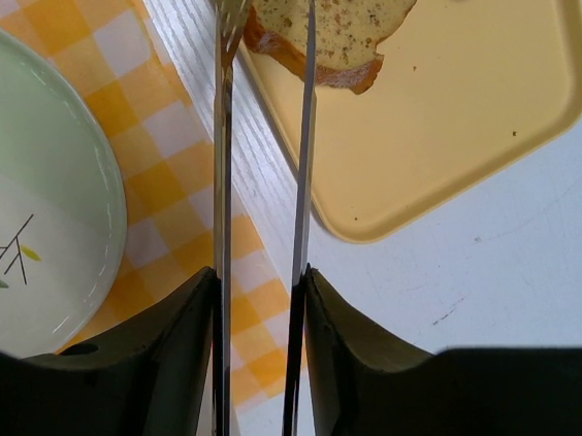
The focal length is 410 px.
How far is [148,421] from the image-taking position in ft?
0.223

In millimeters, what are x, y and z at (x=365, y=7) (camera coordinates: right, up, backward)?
(41, 116, -227)

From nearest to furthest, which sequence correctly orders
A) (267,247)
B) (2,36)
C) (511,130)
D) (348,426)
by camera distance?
(348,426) → (2,36) → (267,247) → (511,130)

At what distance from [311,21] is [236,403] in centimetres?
25.7

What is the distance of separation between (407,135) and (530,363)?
0.260 metres

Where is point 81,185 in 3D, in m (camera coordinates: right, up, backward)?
(-0.119, 0.019, -0.224)

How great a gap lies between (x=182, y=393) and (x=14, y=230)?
18.5cm

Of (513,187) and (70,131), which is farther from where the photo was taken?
(513,187)

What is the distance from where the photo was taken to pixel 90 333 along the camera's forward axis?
246 millimetres

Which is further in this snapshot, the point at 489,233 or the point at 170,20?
the point at 489,233

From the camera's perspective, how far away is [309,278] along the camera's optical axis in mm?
130

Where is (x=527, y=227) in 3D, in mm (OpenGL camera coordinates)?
(190, -8, -329)

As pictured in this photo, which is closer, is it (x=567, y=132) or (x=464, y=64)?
(x=464, y=64)

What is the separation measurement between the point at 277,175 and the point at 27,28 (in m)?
0.156

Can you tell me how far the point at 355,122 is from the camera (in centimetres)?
26.6

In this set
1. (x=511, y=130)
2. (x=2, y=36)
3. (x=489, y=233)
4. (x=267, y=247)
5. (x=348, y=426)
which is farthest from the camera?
(x=489, y=233)

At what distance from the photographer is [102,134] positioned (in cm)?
21.7

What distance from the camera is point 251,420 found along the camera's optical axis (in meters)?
0.303

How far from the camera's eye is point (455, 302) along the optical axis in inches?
12.93

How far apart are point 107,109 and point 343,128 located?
142 mm

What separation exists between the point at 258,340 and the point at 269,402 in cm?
6.0

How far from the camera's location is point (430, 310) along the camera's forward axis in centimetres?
32.4

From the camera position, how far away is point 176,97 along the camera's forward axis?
0.720ft
